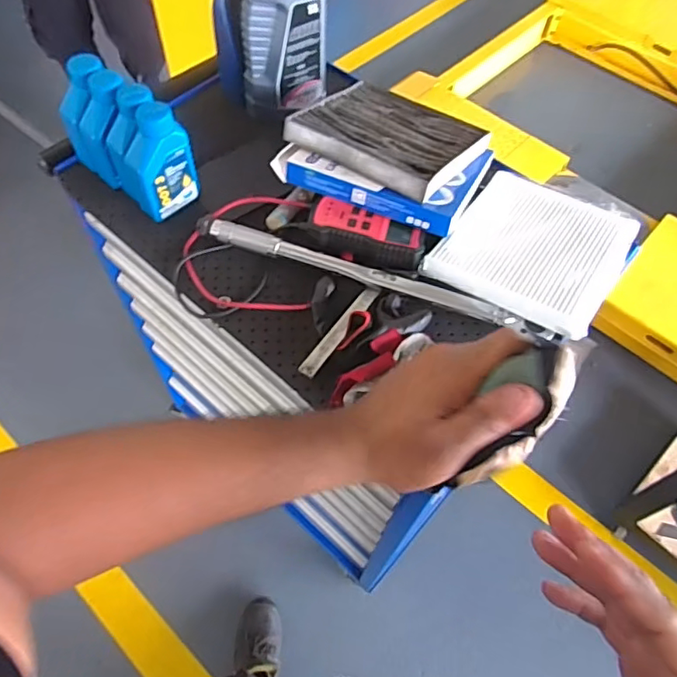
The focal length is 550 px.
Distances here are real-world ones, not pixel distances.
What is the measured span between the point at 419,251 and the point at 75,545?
50.1 centimetres

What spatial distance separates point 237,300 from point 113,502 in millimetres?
401

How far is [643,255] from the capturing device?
1.971 m

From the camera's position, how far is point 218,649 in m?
1.382

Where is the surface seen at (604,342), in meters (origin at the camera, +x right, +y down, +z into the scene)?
(0.877, 0.014, 1.818)

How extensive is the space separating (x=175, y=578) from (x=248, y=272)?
1021 millimetres

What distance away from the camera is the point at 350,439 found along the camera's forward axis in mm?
339

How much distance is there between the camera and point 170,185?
716 millimetres

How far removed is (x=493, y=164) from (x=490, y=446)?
607 mm

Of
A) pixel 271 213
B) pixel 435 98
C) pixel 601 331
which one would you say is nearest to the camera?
pixel 271 213

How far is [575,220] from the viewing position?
0.706 metres

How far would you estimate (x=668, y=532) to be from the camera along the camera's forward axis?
148.0 cm

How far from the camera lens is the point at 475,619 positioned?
4.548 ft

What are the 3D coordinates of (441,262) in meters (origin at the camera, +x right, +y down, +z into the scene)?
(0.126, -0.093, 0.674)

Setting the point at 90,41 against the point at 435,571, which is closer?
the point at 435,571

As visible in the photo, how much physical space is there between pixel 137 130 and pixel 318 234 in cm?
25.3

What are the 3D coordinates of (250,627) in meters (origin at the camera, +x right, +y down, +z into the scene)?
(-0.208, 0.682, 1.299)

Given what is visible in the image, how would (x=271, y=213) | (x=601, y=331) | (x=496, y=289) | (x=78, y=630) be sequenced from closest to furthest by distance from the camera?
(x=496, y=289)
(x=271, y=213)
(x=78, y=630)
(x=601, y=331)

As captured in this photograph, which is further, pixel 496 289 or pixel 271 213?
pixel 271 213

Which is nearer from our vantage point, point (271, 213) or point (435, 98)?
point (271, 213)

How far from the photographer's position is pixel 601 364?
1818 mm

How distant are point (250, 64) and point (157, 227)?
277 mm

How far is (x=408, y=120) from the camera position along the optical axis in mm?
772
